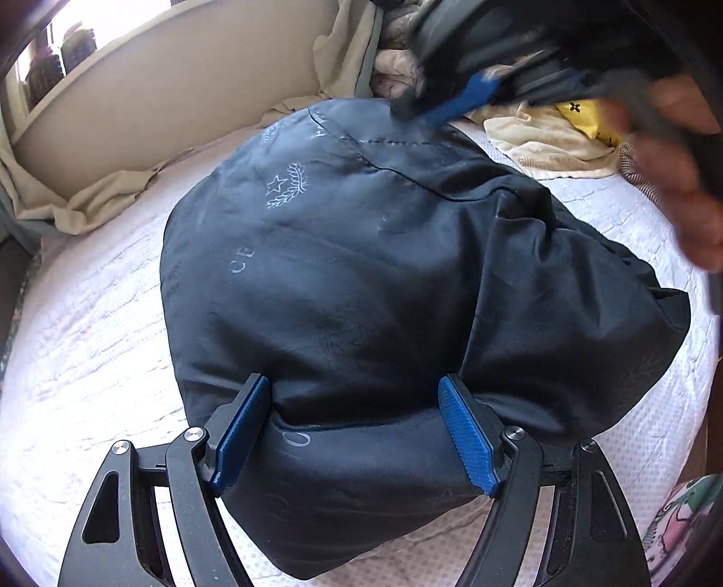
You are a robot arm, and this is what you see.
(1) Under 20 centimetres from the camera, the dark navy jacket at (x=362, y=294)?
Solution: yes
